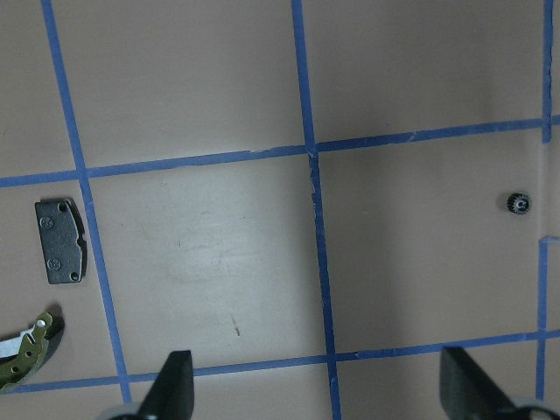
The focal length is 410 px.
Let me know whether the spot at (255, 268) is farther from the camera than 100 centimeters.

No

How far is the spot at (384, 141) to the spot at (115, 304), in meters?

roughly 0.341 meters

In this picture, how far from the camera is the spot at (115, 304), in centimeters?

Depth: 45.1 centimeters.

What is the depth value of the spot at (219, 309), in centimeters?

Its depth is about 45.3 centimeters.

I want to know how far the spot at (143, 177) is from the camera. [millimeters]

423 millimeters from the camera.

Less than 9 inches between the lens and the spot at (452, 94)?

No

